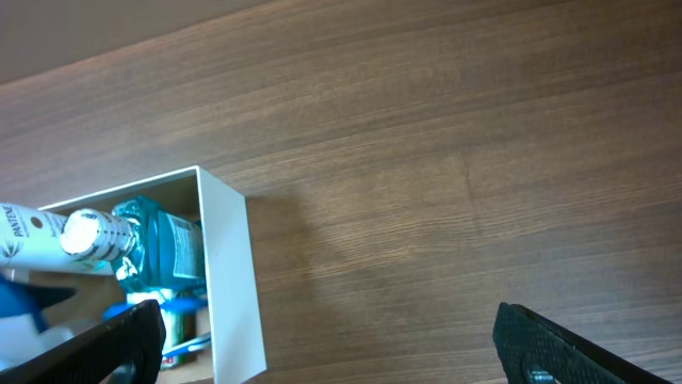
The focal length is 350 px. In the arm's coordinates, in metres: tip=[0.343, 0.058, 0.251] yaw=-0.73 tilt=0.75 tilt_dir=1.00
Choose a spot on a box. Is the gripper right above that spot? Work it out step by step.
Box: pixel (236, 309)
Spot straight below the gripper: (375, 306)
Error right in the image ≈ -0.121 m
Error up in the image ≈ -0.003 m
Image right, in the arm's axes = (cos(yaw), sin(yaw)) = (cos(-0.73), sin(-0.73)) = (0.745, -0.667)
Image up, in the arm's axes = (-sin(yaw), cos(yaw)) = (0.667, 0.745)
Move = error right * image right + error up * image up = -0.121 * (0.745, -0.667) + (-0.003) * (0.667, 0.745) = (-0.092, 0.078) m
Target = tip + move = (0.343, 0.058) + (-0.092, 0.078) = (0.251, 0.136) m
Length of the move = sqrt((-0.092)^2 + 0.078^2) = 0.121 m
Lined up (within 0.02 m)? 0.121 >= 0.02, so no
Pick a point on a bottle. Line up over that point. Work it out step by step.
Bottle: pixel (139, 238)
Spot straight below the gripper: (375, 306)
Error right in the image ≈ -0.168 m
Error up in the image ≈ 0.047 m
Image right, in the arm's axes = (cos(yaw), sin(yaw)) = (cos(-0.73), sin(-0.73)) = (0.745, -0.667)
Image up, in the arm's axes = (-sin(yaw), cos(yaw)) = (0.667, 0.745)
Move = error right * image right + error up * image up = -0.168 * (0.745, -0.667) + 0.047 * (0.667, 0.745) = (-0.094, 0.147) m
Target = tip + move = (0.343, 0.058) + (-0.094, 0.147) = (0.249, 0.205) m
Length of the move = sqrt((-0.094)^2 + 0.147^2) = 0.174 m
Already lined up (within 0.02 m)? 0.174 >= 0.02, so no
